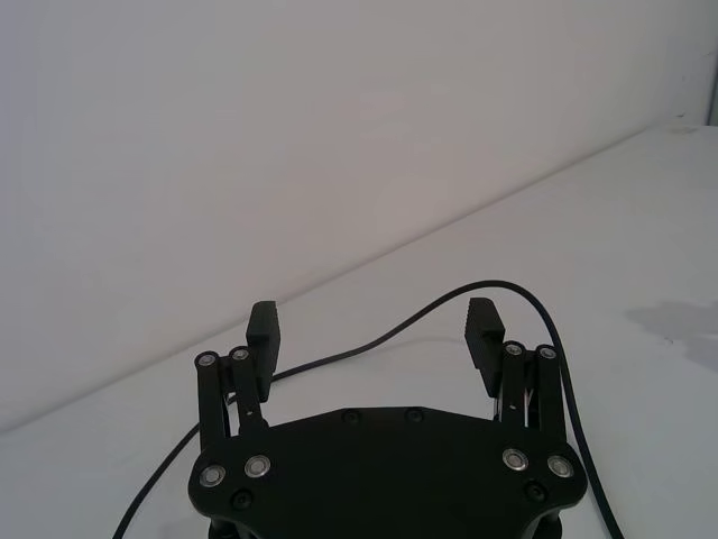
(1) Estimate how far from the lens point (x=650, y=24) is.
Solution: 62.9 centimeters
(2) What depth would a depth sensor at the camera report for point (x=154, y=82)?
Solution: 36.0 centimeters
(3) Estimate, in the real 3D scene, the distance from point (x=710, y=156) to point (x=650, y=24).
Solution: 21.1 centimeters
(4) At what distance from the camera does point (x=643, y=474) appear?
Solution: 25.5 centimeters
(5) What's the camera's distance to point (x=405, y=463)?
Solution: 10.5 centimeters
